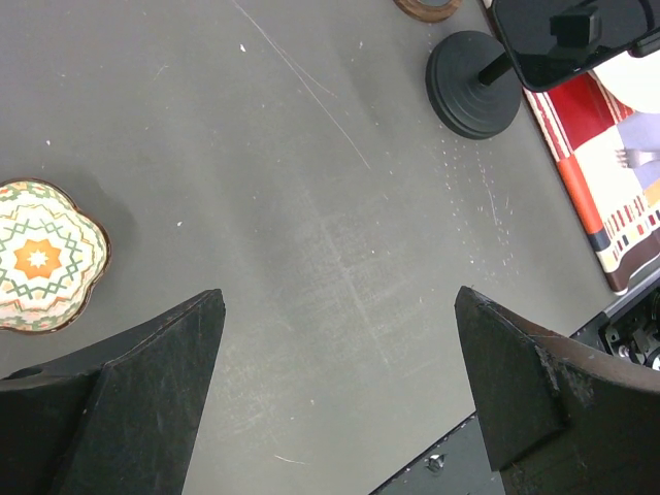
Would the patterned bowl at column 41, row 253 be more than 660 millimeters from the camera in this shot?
nope

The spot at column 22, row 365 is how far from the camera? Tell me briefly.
Close to 277 millimeters.

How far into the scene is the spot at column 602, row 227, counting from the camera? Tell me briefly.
Maybe 462 millimeters.

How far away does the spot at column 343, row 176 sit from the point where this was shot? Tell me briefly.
Roughly 368 millimeters from the viewpoint.

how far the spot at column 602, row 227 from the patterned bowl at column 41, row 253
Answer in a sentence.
It's about 548 millimeters.

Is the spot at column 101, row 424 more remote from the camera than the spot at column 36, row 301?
nope

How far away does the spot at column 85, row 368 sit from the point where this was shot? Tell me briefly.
Looks like 78 millimeters.

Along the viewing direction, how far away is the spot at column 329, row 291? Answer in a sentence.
The depth is 356 millimeters.

